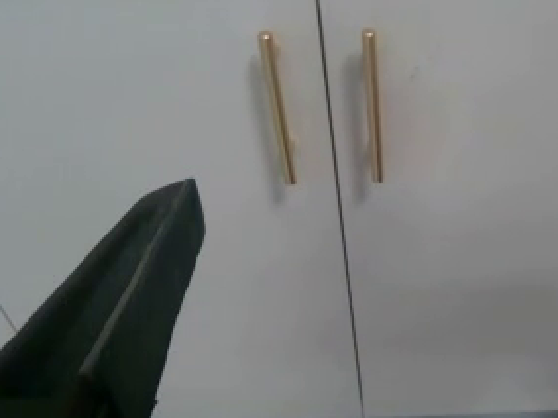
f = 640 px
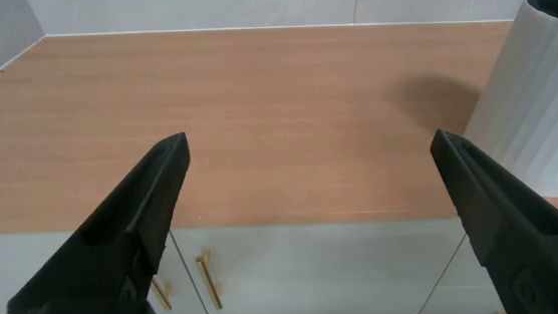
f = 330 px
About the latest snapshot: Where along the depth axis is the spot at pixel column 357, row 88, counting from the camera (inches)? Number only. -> 23.8
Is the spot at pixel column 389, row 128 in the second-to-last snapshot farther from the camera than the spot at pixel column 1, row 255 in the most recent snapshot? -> Yes
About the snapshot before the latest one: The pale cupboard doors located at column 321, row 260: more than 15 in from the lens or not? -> Yes
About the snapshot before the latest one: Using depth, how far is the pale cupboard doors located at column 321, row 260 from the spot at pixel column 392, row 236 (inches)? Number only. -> 3.3
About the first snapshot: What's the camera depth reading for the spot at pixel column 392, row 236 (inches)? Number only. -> 26.8
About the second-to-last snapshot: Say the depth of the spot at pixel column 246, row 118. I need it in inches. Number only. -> 23.3
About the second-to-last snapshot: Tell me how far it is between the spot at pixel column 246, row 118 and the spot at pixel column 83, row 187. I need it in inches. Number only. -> 7.1
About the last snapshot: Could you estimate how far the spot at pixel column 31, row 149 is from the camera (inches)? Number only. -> 19.6
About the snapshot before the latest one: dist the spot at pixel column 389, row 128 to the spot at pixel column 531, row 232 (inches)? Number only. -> 8.3
